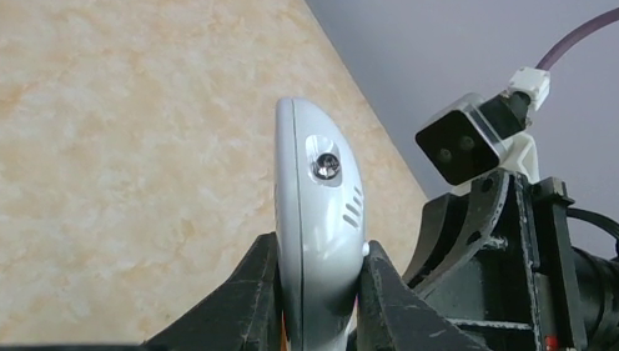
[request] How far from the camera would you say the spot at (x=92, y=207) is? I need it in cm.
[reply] It's roughly 49.8 cm from the lens.
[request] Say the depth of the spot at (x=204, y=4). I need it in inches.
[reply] Somewhere near 29.4 in.
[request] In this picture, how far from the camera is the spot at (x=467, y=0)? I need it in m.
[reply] 0.816 m.
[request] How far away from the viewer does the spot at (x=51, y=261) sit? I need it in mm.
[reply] 452 mm.
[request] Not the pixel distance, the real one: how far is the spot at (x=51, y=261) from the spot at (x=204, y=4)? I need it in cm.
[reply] ~43.2 cm
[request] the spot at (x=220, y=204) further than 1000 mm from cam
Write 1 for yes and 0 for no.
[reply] 0
